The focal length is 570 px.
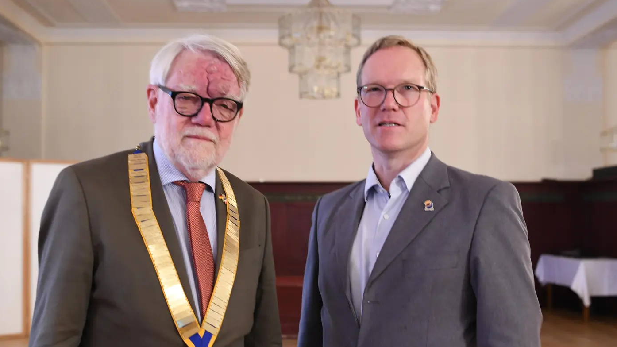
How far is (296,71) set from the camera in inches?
248

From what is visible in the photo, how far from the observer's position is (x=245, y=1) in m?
7.64

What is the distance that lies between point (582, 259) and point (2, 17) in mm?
8004

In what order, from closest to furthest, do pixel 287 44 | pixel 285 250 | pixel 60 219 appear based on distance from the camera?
pixel 60 219, pixel 287 44, pixel 285 250

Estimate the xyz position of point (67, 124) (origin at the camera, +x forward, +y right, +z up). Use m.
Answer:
(8.70, -3.73, 0.76)

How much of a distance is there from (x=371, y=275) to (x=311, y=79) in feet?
16.3

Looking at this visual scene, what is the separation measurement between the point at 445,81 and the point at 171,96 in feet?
25.6

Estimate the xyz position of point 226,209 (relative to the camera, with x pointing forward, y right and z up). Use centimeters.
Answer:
(175, -25, -11)

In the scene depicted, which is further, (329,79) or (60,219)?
(329,79)

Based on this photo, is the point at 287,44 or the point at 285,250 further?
the point at 285,250

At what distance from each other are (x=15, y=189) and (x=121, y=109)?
2.94 meters

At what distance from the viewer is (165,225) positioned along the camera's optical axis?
159cm

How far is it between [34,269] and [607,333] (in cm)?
635

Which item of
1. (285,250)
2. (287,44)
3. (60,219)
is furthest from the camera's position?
(285,250)

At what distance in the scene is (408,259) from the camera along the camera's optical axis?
1562 mm

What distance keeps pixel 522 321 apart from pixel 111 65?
842 centimetres

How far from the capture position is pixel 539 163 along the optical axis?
890cm

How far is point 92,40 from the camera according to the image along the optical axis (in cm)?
874

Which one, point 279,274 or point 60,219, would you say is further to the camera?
point 279,274

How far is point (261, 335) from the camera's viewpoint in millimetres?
1822

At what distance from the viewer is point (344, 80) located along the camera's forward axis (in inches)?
350

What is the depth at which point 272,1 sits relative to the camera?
7.68 meters

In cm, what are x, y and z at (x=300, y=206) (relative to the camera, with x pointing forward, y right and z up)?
(800, -11, -46)
